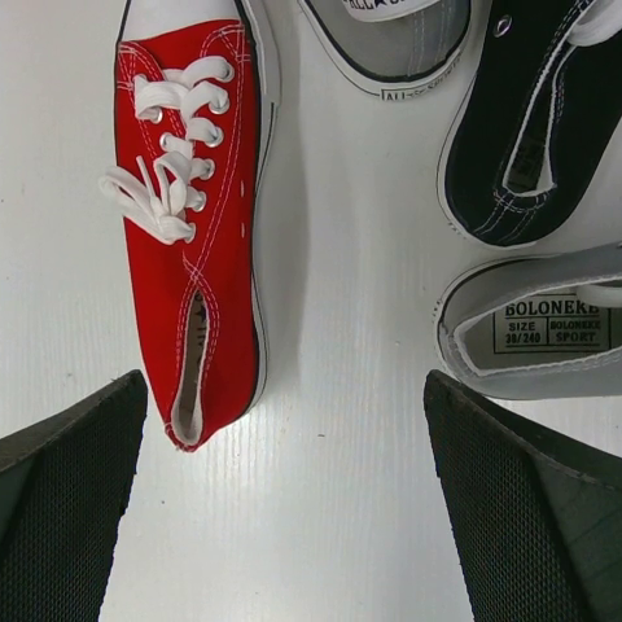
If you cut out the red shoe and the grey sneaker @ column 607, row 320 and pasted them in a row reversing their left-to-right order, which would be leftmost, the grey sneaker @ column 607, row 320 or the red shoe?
The grey sneaker
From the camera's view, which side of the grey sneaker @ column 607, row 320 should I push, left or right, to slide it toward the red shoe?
Right
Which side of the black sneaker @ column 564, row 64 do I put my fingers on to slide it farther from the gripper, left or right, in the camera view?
Left
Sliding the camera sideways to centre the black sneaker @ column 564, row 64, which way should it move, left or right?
Right
